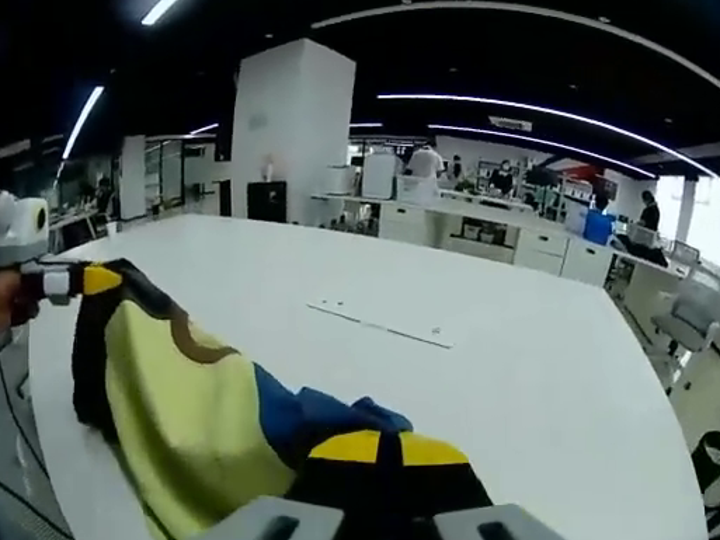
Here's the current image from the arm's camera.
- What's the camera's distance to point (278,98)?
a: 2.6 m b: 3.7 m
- a
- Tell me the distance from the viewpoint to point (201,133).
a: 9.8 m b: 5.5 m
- b
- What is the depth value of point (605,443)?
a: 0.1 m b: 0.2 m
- b
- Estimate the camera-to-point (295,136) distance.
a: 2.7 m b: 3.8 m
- a
